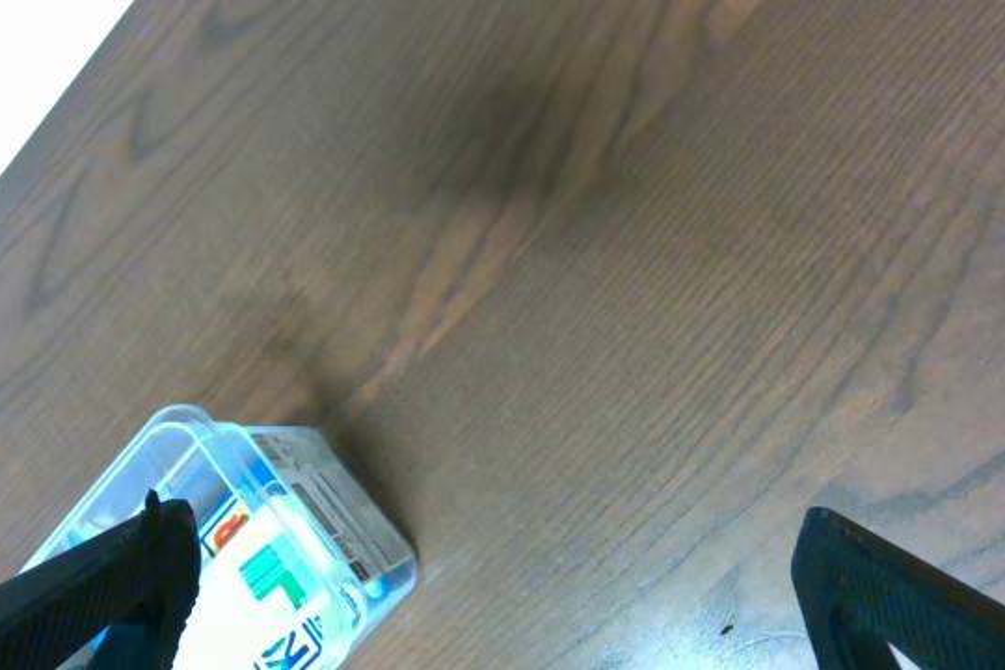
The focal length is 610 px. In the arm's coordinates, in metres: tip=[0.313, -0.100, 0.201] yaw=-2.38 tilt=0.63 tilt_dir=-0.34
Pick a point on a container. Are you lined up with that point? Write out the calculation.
Container: at (308, 557)
Where the gripper would land if it went straight down: (631, 456)
Error right in the image ≈ -0.138 m
Error up in the image ≈ -0.044 m
Image right, in the arm's axes = (cos(yaw), sin(yaw)) = (cos(-2.38), sin(-2.38)) = (-0.724, -0.690)
Image up, in the arm's axes = (-sin(yaw), cos(yaw)) = (0.690, -0.724)
Move = error right · image right + error up · image up = -0.138 · (-0.724, -0.690) + (-0.044) · (0.690, -0.724) = (0.070, 0.127) m
New position = tip + move = (0.313, -0.100) + (0.070, 0.127) = (0.383, 0.027) m
Distance to move = √(0.070² + 0.127²) = 0.145 m
Lined up (within 0.02 m)? 0.145 ≥ 0.02, so no
